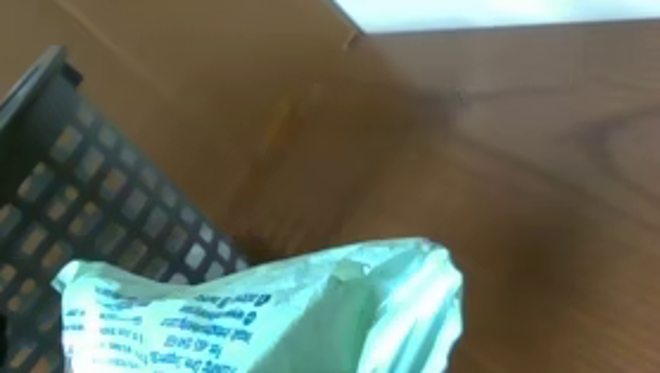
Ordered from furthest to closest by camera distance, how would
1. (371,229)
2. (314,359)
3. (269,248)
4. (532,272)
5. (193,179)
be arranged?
(193,179)
(269,248)
(371,229)
(532,272)
(314,359)

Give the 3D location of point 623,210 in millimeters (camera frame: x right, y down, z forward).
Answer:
(166, 14, 457)

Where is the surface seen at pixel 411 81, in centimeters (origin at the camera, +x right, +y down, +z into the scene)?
(8.0, -10.3, 79.2)

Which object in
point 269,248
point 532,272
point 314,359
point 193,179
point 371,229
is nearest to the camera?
point 314,359

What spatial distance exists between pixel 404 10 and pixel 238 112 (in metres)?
0.24

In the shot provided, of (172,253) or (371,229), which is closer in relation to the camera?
(172,253)

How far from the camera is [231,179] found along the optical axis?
3.224 ft

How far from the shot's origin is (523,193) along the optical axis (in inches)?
21.03

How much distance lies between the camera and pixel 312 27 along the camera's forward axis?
100.1 centimetres

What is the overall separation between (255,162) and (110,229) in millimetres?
422

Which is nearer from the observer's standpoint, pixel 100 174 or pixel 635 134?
pixel 635 134

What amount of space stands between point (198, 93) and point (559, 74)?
0.49 m

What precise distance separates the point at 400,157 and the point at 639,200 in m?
0.28

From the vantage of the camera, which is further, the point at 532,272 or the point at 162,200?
the point at 162,200

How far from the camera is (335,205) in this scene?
2.399 ft

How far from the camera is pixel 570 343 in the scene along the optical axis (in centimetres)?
41.5

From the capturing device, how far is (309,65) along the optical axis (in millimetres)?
1003

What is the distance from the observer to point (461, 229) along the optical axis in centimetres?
55.9

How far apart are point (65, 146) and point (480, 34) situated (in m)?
0.41

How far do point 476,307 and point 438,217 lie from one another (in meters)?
0.12

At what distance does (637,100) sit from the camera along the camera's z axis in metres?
0.52

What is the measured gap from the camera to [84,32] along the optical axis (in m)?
0.89

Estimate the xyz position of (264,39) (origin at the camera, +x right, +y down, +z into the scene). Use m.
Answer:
(-0.084, -0.183, 0.980)
